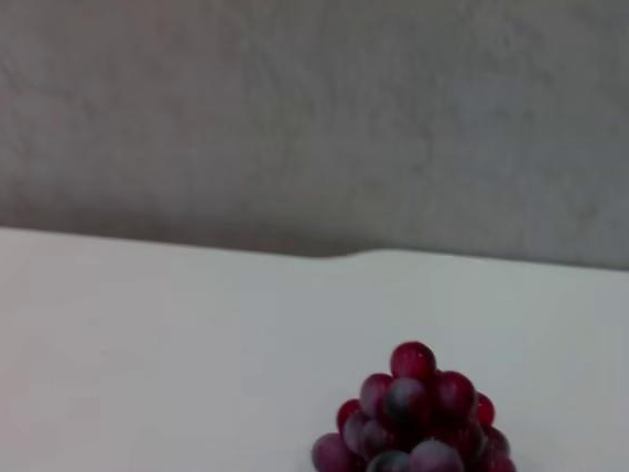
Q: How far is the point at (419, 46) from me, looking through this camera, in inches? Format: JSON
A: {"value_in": 16.5}
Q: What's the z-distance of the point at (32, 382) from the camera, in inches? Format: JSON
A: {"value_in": 13.9}
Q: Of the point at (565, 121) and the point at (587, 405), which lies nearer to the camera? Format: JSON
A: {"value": "point at (587, 405)"}
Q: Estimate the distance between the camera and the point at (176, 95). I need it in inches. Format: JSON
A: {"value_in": 18.7}
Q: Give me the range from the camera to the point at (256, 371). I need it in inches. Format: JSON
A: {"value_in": 14.2}
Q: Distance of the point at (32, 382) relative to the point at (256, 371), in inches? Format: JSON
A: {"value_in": 4.6}
